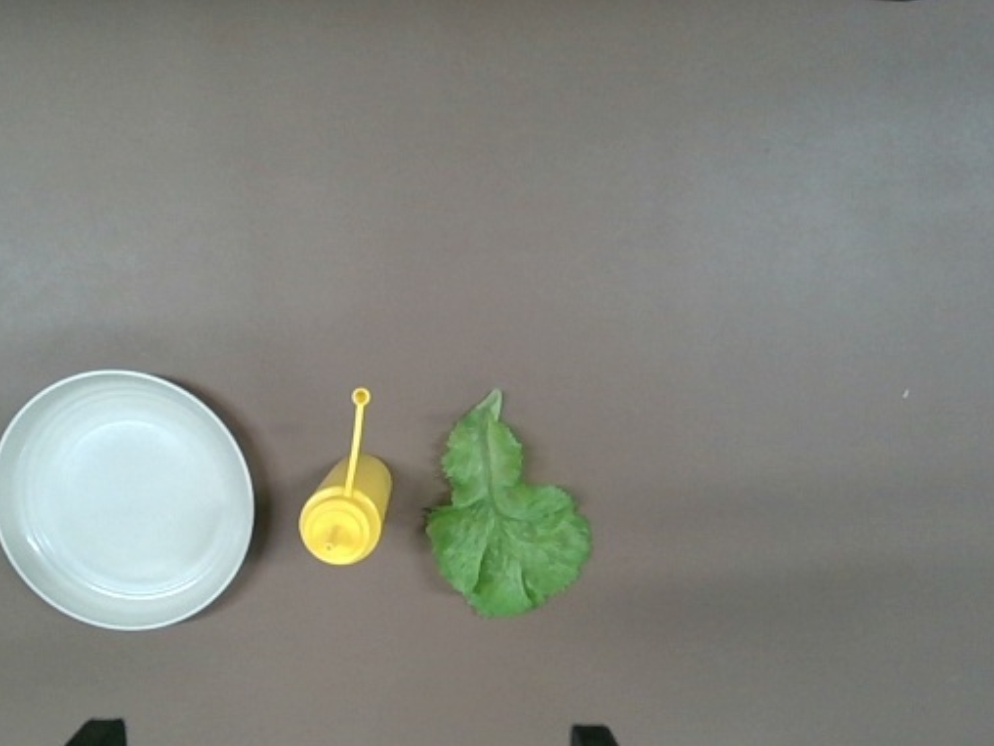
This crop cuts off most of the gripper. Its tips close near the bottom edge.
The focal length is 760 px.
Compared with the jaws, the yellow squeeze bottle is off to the left.
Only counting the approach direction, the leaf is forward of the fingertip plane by 16.0 in.
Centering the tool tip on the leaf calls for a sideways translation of 3.7 in to the right.
